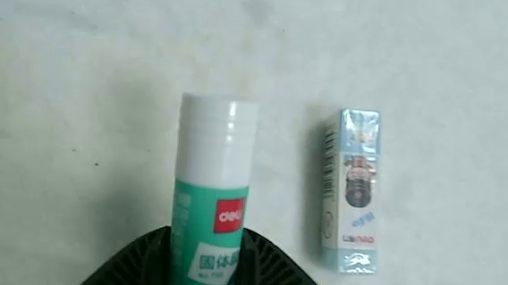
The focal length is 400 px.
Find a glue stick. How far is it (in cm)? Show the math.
Pixel: (211, 196)
Endpoints: (170, 240), (240, 246)
Apparent span = sqrt((240 - 170)**2 + (246 - 240)**2) = 70 px
Actual span ~ 2.0 cm
Distance = focal length * actual span / apparent span = 400 * 2.0 / 70 = 11.4 cm
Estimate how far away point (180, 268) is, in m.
0.12
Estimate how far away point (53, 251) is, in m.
0.14
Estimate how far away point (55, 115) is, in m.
0.15
